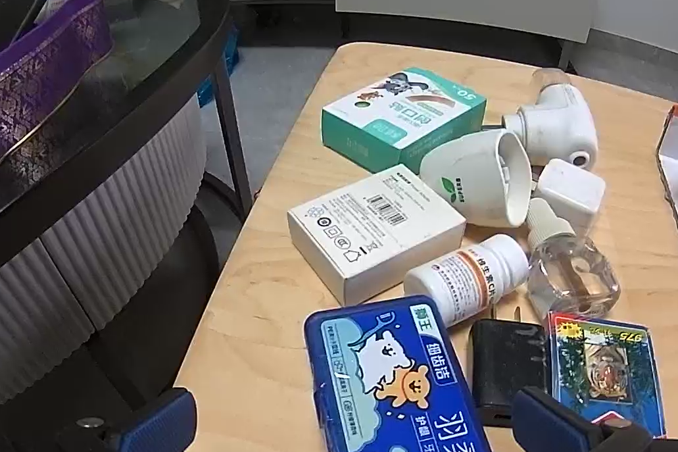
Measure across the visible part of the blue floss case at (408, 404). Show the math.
True size ≈ 5.8 cm
Edges: (320, 426), (469, 389)
Apparent size = sqrt((469 - 320)^2 + (426 - 389)^2) = 154 px
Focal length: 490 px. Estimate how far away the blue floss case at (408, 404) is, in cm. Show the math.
Distance from the camera = focal length * true size / apparent size = 490 * 5.8 / 154 = 18.5 cm
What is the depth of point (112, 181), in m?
0.360
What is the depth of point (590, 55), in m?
1.356
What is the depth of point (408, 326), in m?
0.199
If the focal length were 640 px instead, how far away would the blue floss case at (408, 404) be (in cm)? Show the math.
Distance from the camera = focal length * true size / apparent size = 640 * 5.8 / 154 = 24.1 cm
